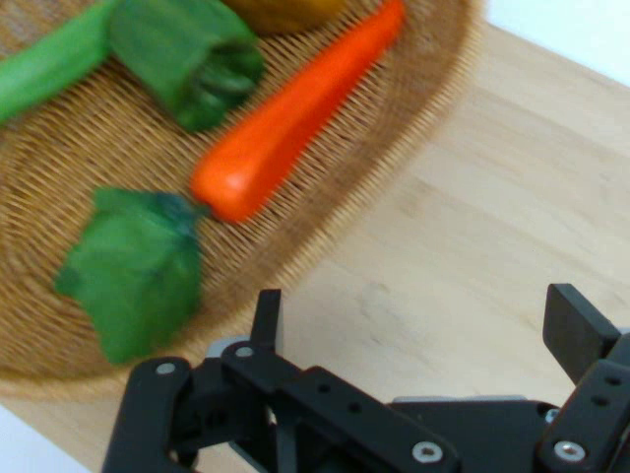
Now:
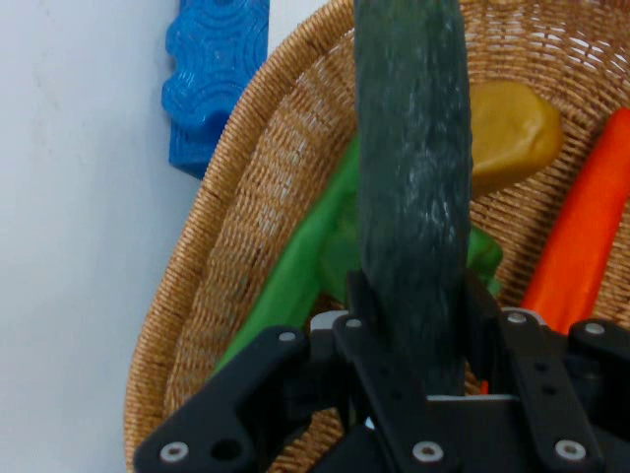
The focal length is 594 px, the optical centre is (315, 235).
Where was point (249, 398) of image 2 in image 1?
on the gripper
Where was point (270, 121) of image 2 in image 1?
out of view
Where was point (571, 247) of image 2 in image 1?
[308, 69]
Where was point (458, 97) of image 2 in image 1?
out of view
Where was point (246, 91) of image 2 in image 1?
out of view
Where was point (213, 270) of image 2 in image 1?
out of view
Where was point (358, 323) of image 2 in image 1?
on the gripper
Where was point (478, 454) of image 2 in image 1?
on the gripper
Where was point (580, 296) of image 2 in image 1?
[300, 103]
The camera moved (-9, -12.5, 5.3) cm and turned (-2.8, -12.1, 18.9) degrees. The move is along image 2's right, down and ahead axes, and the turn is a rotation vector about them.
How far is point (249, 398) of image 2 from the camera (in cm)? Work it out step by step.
Match in image 1: it moves with the camera, so can't triangulate
Depth ≈ 12.2 cm
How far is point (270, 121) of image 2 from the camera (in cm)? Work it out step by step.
Match in image 1: out of view, so can't triangulate
Depth ≈ 33.8 cm
